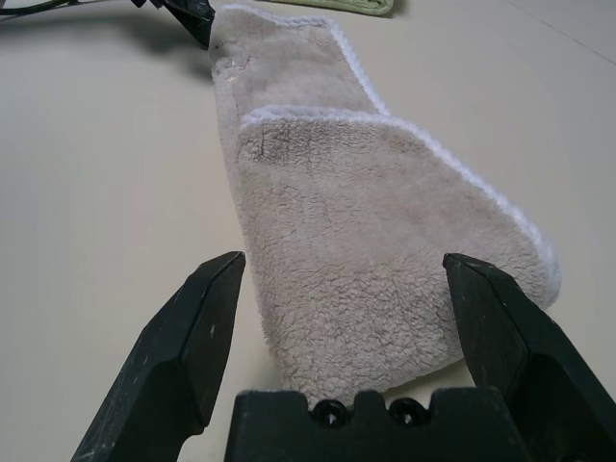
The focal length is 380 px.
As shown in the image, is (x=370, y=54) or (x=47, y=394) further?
(x=370, y=54)

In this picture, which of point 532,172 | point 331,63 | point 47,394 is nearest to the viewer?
point 47,394

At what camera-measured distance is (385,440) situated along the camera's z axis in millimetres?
58

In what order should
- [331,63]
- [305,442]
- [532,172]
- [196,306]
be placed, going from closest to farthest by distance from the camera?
[305,442], [196,306], [532,172], [331,63]

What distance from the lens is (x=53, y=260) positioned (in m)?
0.176

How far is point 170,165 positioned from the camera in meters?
0.227

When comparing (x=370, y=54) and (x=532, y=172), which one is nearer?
(x=532, y=172)

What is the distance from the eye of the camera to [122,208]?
0.201 m

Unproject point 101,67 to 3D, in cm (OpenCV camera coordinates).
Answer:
(-15.8, -12.8, 29.5)

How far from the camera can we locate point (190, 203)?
208 millimetres

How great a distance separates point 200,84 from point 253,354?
0.221 metres

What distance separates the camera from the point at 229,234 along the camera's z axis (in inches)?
7.72

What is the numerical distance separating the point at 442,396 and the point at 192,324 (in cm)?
5.3

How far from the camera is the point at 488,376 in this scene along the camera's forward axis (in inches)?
3.54

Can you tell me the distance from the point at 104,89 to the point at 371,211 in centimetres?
21.8

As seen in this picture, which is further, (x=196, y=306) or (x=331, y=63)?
(x=331, y=63)

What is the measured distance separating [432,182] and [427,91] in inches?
5.99

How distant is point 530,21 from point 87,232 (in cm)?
53.1

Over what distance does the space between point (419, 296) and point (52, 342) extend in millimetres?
148

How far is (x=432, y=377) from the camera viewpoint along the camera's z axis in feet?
0.516

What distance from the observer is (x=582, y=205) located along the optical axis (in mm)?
238

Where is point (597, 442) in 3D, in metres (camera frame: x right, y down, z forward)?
(0.050, 0.036, 0.064)

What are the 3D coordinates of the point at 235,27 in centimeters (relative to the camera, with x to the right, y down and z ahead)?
(-5.8, -17.5, 32.3)
